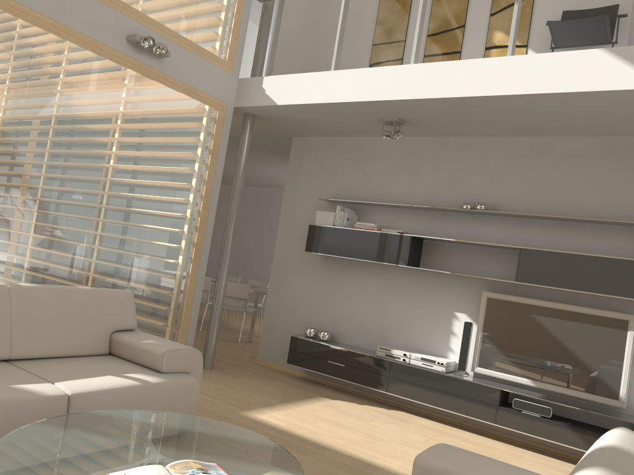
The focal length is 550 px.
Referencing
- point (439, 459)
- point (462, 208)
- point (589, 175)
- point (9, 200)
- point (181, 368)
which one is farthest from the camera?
point (462, 208)

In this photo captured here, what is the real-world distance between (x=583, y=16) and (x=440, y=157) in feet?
5.63

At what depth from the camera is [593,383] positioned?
4399 mm

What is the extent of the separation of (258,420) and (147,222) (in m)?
2.00

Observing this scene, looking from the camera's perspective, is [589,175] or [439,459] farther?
[589,175]

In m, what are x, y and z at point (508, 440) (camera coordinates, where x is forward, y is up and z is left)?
(4.74, -1.75, -1.65)

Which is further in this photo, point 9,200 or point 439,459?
point 9,200

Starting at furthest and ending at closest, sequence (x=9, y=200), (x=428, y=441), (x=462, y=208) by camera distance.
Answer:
(x=462, y=208) → (x=428, y=441) → (x=9, y=200)

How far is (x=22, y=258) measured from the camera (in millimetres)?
4012

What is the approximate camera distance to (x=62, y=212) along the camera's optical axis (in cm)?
423

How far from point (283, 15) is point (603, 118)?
4.19 metres

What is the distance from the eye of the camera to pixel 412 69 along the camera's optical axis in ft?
14.9

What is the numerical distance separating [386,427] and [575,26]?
362cm

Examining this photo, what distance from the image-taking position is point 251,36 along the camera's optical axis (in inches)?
392

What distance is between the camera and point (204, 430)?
260cm

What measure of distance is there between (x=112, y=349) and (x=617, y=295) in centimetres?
371

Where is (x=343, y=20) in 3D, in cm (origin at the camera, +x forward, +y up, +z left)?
(509, 201, -24)

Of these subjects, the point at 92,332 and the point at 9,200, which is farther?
the point at 9,200

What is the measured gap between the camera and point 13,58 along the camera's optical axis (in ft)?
12.5

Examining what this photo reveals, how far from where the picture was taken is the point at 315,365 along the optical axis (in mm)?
5614

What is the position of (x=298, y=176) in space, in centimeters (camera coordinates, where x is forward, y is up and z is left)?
(644, 72, 22)

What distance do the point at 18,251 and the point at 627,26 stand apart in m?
5.23

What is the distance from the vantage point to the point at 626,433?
5.90 ft
